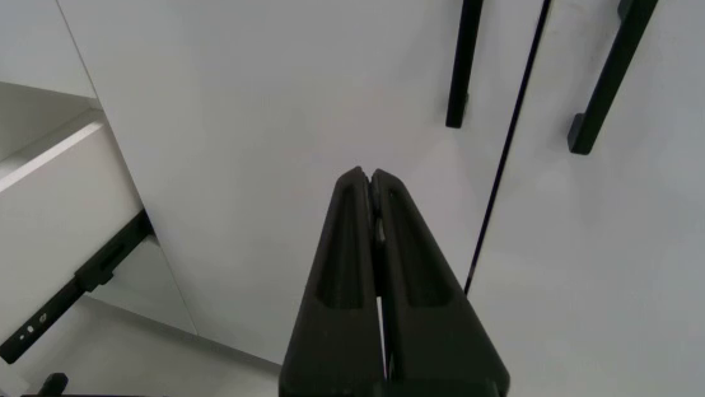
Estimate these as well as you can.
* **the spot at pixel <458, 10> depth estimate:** 22.6 centimetres
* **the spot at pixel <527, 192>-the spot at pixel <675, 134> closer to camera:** the spot at pixel <675, 134>
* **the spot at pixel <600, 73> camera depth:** 21.8 centimetres
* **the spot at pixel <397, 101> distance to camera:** 27.4 centimetres
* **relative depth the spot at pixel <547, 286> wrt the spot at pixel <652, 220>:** 6.2 centimetres
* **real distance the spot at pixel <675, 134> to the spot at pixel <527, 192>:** 8.3 centimetres
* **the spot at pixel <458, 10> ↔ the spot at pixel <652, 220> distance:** 17.4 centimetres
